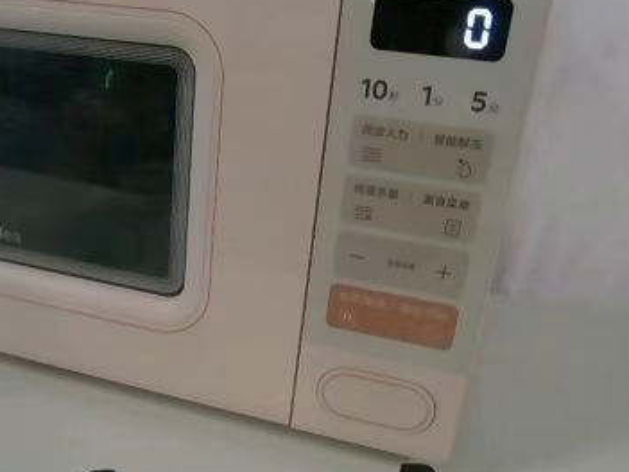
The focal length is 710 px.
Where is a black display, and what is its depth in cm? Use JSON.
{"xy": [423, 24], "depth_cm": 28.2}
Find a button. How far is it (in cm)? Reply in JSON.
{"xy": [379, 401], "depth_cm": 34.6}
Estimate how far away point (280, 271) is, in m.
0.340
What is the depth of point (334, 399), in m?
0.354
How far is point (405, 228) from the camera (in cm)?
31.2
